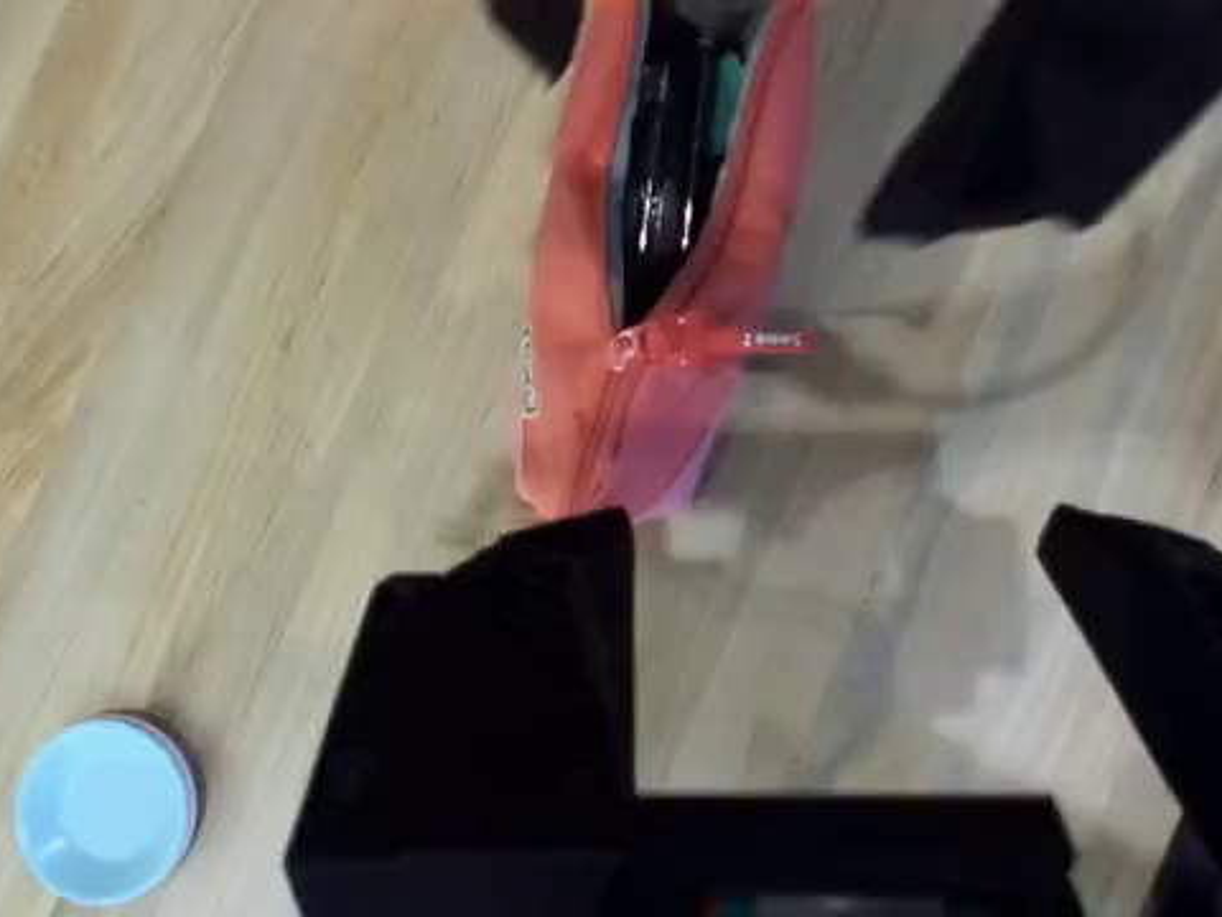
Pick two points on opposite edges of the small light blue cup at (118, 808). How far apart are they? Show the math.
Physical size ≈ 8.5 cm
Opposite edges: (14, 808), (202, 808)
Size in pixels = 202 − 14 = 188 px
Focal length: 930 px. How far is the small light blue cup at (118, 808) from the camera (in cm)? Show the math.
Distance from the camera = focal length × physical size ÷ size in pixels = 930 × 8.5 ÷ 188 = 42.0 cm
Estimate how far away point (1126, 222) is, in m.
0.396
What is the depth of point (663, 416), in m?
0.349
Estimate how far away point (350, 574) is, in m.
0.418
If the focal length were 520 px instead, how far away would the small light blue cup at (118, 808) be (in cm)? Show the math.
Distance from the camera = focal length × physical size ÷ size in pixels = 520 × 8.5 ÷ 188 = 23.5 cm
